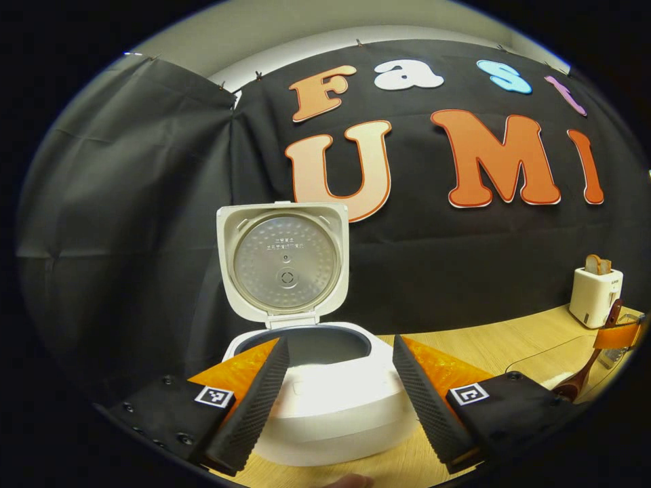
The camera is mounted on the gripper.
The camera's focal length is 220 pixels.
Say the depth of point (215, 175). Looking through the camera, point (215, 175) is about 28.3 in away.
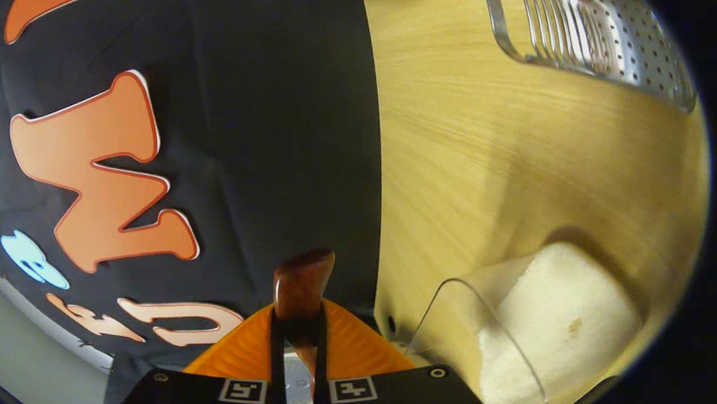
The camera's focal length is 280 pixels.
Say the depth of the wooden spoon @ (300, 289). Looking through the camera, the wooden spoon @ (300, 289) is about 4.1 in away.
